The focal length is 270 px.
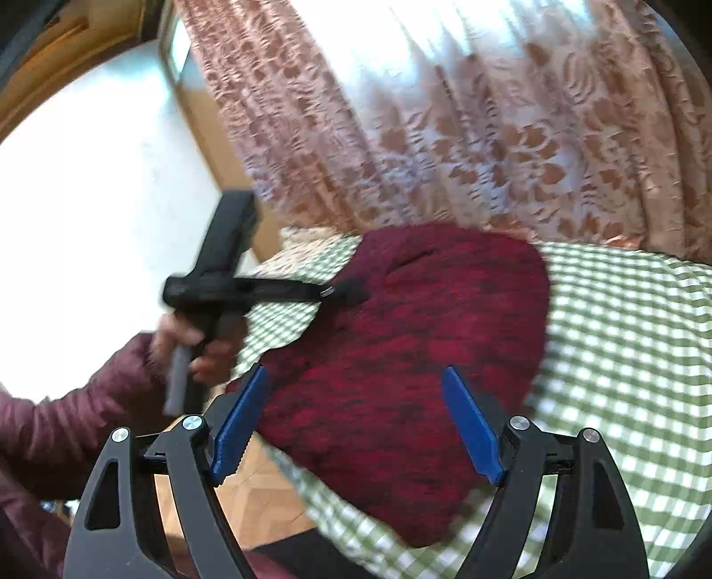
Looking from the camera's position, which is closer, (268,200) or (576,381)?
(576,381)

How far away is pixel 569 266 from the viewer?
0.355m

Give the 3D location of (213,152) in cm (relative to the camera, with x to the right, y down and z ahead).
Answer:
(-100.2, -103.1, 153.9)

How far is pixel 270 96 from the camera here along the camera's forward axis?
0.653 m

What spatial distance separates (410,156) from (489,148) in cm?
17.5

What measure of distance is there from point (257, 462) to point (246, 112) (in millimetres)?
1400

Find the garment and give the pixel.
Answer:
(422, 356)

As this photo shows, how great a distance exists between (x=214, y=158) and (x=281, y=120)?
4.131 feet

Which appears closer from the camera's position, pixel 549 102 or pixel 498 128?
pixel 549 102

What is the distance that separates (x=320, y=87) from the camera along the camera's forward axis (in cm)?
53.9

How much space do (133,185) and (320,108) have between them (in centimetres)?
164.2

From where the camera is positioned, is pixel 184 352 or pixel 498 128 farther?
pixel 498 128

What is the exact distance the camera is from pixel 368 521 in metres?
0.203

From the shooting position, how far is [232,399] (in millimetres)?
84

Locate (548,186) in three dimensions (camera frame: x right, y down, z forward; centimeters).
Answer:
(36.0, -21.2, 39.4)

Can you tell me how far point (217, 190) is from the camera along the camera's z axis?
1.763m

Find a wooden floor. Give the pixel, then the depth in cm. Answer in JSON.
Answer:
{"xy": [249, 494], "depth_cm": 87.0}

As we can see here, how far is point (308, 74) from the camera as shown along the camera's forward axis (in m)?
0.522

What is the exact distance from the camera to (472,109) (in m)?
0.383
